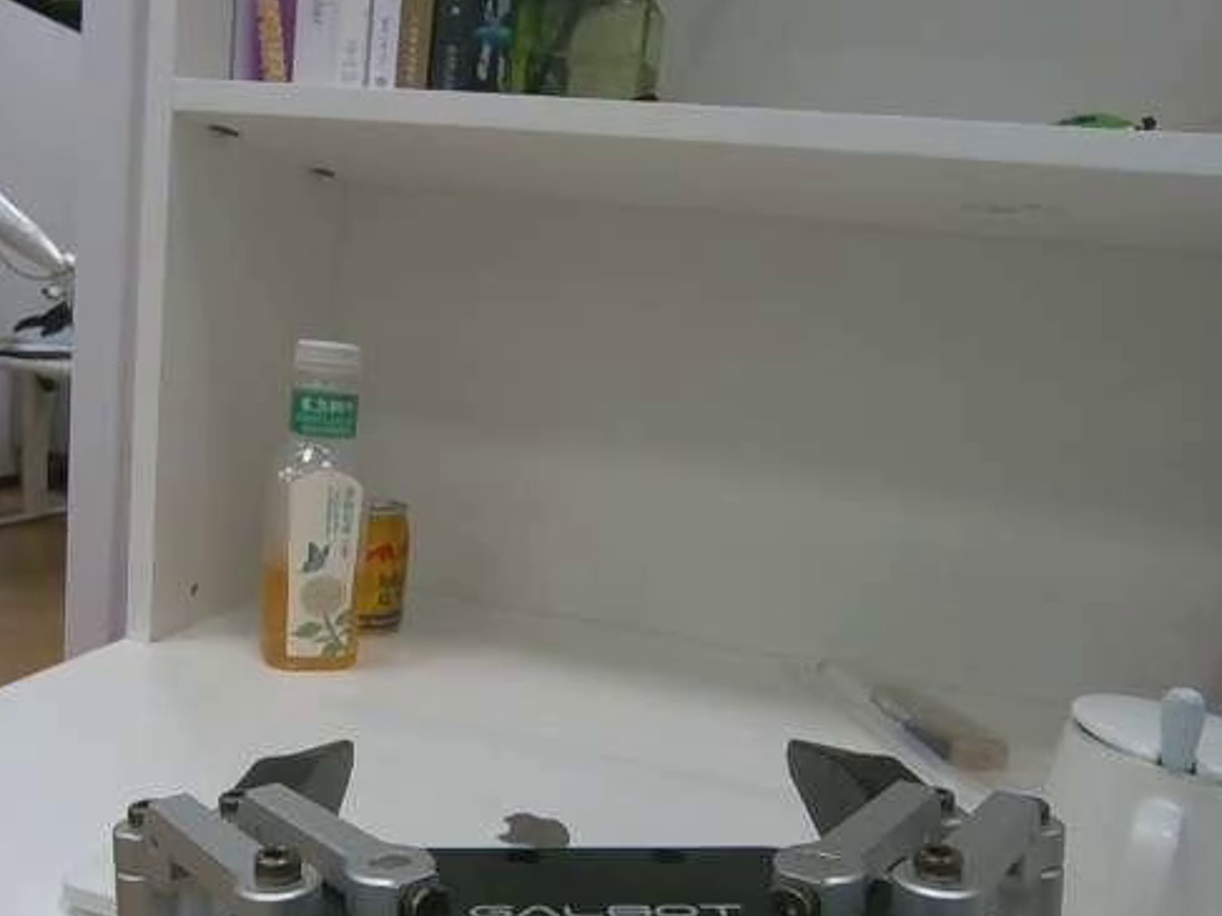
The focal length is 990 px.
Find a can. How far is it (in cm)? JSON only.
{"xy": [382, 583], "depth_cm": 69.6}
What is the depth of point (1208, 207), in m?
0.510
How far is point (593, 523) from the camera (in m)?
0.791
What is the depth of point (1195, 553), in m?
0.684
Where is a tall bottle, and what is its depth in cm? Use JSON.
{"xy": [314, 503], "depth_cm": 59.6}
